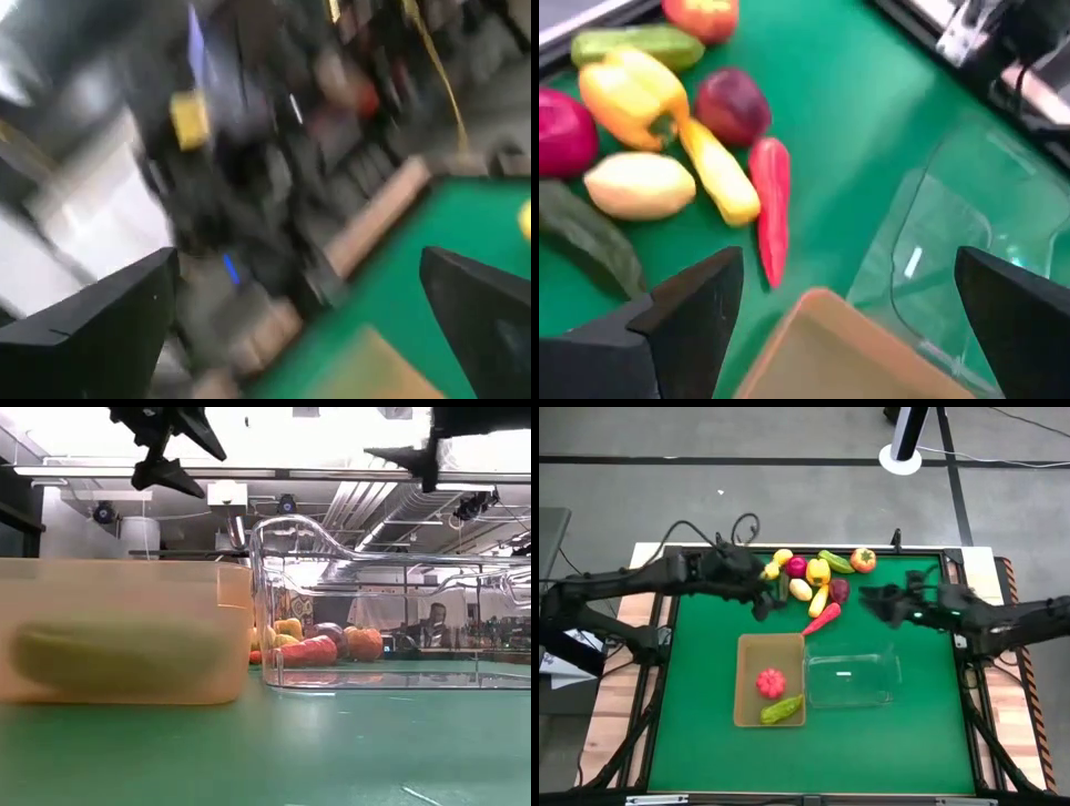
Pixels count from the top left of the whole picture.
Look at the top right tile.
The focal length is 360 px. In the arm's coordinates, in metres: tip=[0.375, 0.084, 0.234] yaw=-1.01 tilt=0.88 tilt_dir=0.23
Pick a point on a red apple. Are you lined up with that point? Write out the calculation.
Red apple: at (546, 127)
Going straight down, the gripper lands at: (734, 343)
Error right in the picture ~ -0.166 m
Error up in the picture ~ 0.141 m
Picture right, in the arm's axes = (cos(yaw), sin(yaw)) = (cos(-1.01), sin(-1.01)) = (0.532, -0.847)
Picture up, in the arm's axes = (-sin(yaw), cos(yaw)) = (0.847, 0.532)
Move = error right * picture right + error up * picture up = -0.166 * (0.532, -0.847) + 0.141 * (0.847, 0.532) = (0.031, 0.216) m
Goal = tip + move = (0.375, 0.084) + (0.031, 0.216) = (0.406, 0.300) m
Distance to move = sqrt(0.031**2 + 0.216**2) = 0.218 m
Lined up (within 0.02 m)? 0.218 >= 0.02, so no
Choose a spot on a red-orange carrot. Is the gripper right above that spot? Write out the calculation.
Red-orange carrot: at (772, 205)
Going straight down, the gripper lands at: (734, 343)
Error right in the picture ~ 0.019 m
Error up in the picture ~ 0.123 m
Picture right, in the arm's axes = (cos(yaw), sin(yaw)) = (cos(-1.01), sin(-1.01)) = (0.532, -0.847)
Picture up, in the arm's axes = (-sin(yaw), cos(yaw)) = (0.847, 0.532)
Move = error right * picture right + error up * picture up = 0.019 * (0.532, -0.847) + 0.123 * (0.847, 0.532) = (0.114, 0.049) m
Goal = tip + move = (0.375, 0.084) + (0.114, 0.049) = (0.489, 0.133) m
Distance to move = sqrt(0.114**2 + 0.049**2) = 0.124 m
Lined up (within 0.02 m)? 0.124 >= 0.02, so no
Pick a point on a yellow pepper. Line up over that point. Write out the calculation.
Yellow pepper: at (631, 94)
Going straight down, the gripper lands at: (734, 343)
Error right in the picture ~ -0.114 m
Error up in the picture ~ 0.179 m
Picture right, in the arm's axes = (cos(yaw), sin(yaw)) = (cos(-1.01), sin(-1.01)) = (0.532, -0.847)
Picture up, in the arm's axes = (-sin(yaw), cos(yaw)) = (0.847, 0.532)
Move = error right * picture right + error up * picture up = -0.114 * (0.532, -0.847) + 0.179 * (0.847, 0.532) = (0.091, 0.192) m
Goal = tip + move = (0.375, 0.084) + (0.091, 0.192) = (0.466, 0.276) m
Distance to move = sqrt(0.091**2 + 0.192**2) = 0.212 m
Already lined up (within 0.02 m)? 0.212 >= 0.02, so no
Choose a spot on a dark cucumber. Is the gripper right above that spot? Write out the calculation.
Dark cucumber: at (575, 226)
Going straight down, the gripper lands at: (734, 343)
Error right in the picture ~ -0.133 m
Error up in the picture ~ 0.075 m
Picture right, in the arm's axes = (cos(yaw), sin(yaw)) = (cos(-1.01), sin(-1.01)) = (0.532, -0.847)
Picture up, in the arm's axes = (-sin(yaw), cos(yaw)) = (0.847, 0.532)
Move = error right * picture right + error up * picture up = -0.133 * (0.532, -0.847) + 0.075 * (0.847, 0.532) = (-0.007, 0.153) m
Goal = tip + move = (0.375, 0.084) + (-0.007, 0.153) = (0.368, 0.237) m
Distance to move = sqrt((-0.007)**2 + 0.153**2) = 0.153 m
Lined up (within 0.02 m)? 0.153 >= 0.02, so no
